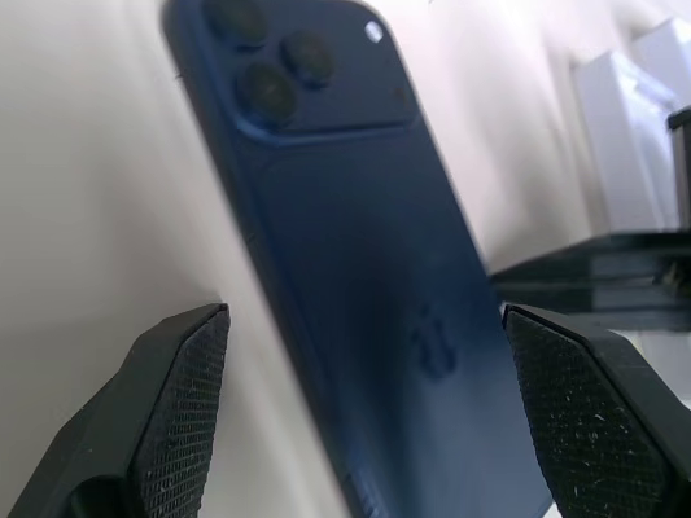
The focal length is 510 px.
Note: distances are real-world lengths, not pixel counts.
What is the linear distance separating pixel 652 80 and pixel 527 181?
5.79 inches

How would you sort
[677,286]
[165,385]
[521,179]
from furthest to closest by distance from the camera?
1. [521,179]
2. [677,286]
3. [165,385]

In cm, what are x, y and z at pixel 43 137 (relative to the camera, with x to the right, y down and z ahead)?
(-5.5, -2.2, 9.1)

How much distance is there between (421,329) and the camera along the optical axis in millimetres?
129

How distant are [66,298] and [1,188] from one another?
0.072 feet

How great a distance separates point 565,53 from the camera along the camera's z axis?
27.1 centimetres

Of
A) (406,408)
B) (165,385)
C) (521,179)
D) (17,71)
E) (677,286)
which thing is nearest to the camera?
(165,385)

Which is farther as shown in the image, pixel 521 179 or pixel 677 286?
pixel 521 179

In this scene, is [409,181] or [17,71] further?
[409,181]

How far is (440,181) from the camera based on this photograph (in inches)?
6.06

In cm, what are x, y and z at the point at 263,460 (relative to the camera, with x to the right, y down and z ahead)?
(-1.6, 4.0, 10.0)

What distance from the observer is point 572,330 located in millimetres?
81

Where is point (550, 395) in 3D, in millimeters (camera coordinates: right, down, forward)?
(34, 23, 86)

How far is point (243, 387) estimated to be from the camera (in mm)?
101

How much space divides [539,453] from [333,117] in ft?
0.290

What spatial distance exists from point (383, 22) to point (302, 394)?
0.371 feet

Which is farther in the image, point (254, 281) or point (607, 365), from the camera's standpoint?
point (254, 281)

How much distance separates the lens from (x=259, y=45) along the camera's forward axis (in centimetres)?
11.8

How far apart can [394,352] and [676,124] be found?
143mm

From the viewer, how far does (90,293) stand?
0.284 feet

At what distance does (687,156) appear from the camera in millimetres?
182

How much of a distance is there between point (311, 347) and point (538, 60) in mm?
205

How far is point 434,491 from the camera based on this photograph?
0.117 m
